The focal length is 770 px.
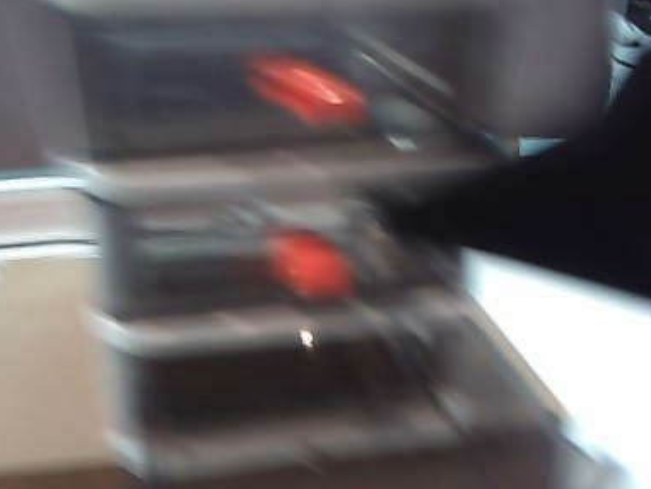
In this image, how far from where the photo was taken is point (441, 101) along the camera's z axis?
0.780ft

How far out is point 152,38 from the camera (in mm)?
211

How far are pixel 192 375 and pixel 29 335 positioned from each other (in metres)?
0.13

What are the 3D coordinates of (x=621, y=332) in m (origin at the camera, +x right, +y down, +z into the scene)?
(0.204, 0.061, 0.549)

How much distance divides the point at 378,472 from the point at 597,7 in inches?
23.61

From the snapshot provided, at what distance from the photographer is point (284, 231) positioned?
242 mm

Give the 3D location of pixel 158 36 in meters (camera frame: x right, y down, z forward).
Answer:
(-0.046, -0.056, 0.211)

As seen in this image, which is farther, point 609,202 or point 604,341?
point 604,341

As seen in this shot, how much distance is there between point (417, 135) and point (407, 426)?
0.354ft

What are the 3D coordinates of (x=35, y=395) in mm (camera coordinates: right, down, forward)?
(-118, 61, 308)

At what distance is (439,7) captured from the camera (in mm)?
223

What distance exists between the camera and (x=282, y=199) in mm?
232

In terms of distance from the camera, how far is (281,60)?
0.22 meters

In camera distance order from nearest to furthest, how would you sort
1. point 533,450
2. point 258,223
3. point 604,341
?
point 258,223, point 533,450, point 604,341

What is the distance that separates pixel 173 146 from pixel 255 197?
28mm

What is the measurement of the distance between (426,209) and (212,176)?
0.202ft

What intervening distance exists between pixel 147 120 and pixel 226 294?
61mm

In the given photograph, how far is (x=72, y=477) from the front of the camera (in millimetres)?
268

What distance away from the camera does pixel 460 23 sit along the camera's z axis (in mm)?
228

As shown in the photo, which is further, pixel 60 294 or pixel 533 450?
pixel 60 294

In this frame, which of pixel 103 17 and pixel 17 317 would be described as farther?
pixel 17 317

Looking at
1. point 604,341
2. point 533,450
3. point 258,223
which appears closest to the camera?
point 258,223

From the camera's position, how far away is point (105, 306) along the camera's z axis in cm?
24.5
